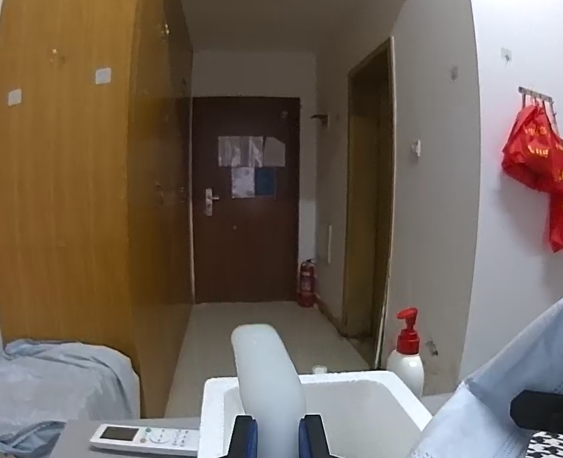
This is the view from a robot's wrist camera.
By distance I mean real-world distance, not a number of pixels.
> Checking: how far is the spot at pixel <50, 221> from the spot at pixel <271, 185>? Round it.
About 9 feet, straight-line.
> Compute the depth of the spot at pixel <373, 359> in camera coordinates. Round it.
Its depth is about 8 feet.
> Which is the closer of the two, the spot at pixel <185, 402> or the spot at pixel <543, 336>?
Should be the spot at pixel <543, 336>.
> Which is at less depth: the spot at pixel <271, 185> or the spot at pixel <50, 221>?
The nearer one is the spot at pixel <50, 221>.
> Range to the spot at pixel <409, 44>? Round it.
6 feet, roughly.
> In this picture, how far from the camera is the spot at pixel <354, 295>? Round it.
I'd say 10 feet.
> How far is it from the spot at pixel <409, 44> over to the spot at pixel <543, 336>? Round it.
Roughly 7 feet in a straight line.
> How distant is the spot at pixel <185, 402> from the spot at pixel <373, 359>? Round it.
approx 4 feet
